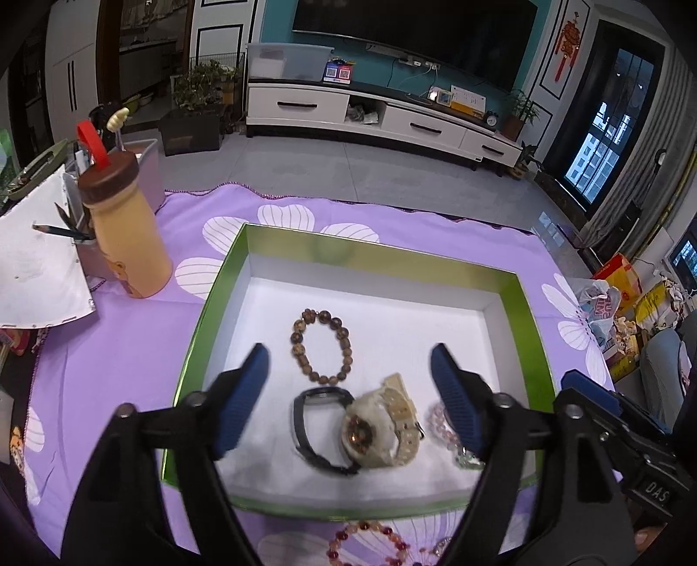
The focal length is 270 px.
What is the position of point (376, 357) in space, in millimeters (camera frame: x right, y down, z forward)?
(25, 74, 237)

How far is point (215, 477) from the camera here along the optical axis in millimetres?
43

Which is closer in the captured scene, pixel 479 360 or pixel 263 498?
pixel 263 498

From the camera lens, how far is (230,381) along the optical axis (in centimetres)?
8.2

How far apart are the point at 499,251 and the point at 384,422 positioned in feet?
1.188

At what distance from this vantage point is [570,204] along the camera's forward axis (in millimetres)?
1860

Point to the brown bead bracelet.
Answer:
[321, 344]

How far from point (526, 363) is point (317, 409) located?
7.70 inches

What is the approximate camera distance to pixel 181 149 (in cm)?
121.9

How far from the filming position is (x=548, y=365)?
17.4cm

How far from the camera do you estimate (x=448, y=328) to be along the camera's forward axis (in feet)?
0.894

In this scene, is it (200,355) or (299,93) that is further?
(299,93)

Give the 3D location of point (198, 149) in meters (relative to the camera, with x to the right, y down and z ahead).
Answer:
(-0.874, -0.741, 1.256)

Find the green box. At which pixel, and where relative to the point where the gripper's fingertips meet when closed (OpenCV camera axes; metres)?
(209, 314), offset (-0.094, -0.009, 0.032)

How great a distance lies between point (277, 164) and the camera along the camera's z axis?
129.6cm

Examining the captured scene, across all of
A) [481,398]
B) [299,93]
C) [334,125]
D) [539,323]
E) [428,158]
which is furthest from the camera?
[428,158]

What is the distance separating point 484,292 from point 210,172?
4.404 feet

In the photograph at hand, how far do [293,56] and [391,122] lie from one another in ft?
2.425

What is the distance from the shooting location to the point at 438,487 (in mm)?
163
